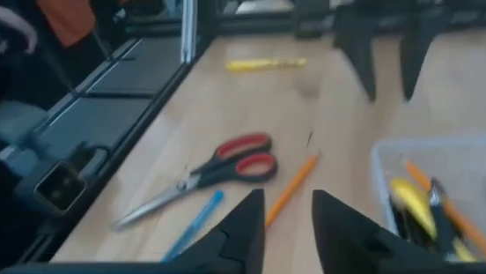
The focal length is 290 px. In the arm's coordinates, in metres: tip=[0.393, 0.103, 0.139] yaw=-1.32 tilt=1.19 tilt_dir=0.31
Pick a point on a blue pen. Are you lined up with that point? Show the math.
Blue pen: pixel (196, 225)
Where the gripper would land, going straight down: below the image
Offset right in the image ≈ -0.102 m
Offset up in the image ≈ 0.097 m
Image right, in the arm's axes = (cos(yaw), sin(yaw)) = (cos(-1.32), sin(-1.32)) = (0.248, -0.969)
Image up, in the arm's axes = (-sin(yaw), cos(yaw)) = (0.969, 0.248)
Move = offset right × image right + offset up × image up = -0.102 × (0.248, -0.969) + 0.097 × (0.969, 0.248) = (0.069, 0.123) m
Target = tip + move = (0.393, 0.103) + (0.069, 0.123) = (0.462, 0.226) m
Distance to move = √(0.069² + 0.123²) = 0.141 m
Lined up (within 0.02 m)? 0.141 ≥ 0.02, so no
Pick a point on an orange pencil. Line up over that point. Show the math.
Orange pencil: pixel (421, 177)
Where the gripper would land, going straight down: below the image
Offset right in the image ≈ 0.120 m
Offset up in the image ≈ 0.122 m
Image right, in the arm's axes = (cos(yaw), sin(yaw)) = (cos(-1.32), sin(-1.32)) = (0.248, -0.969)
Image up, in the arm's axes = (-sin(yaw), cos(yaw)) = (0.969, 0.248)
Move = offset right × image right + offset up × image up = 0.120 × (0.248, -0.969) + 0.122 × (0.969, 0.248) = (0.148, -0.086) m
Target = tip + move = (0.393, 0.103) + (0.148, -0.086) = (0.541, 0.017) m
Distance to move = √(0.148² + (-0.086)²) = 0.171 m
Already lined up (within 0.02 m)? 0.171 ≥ 0.02, so no
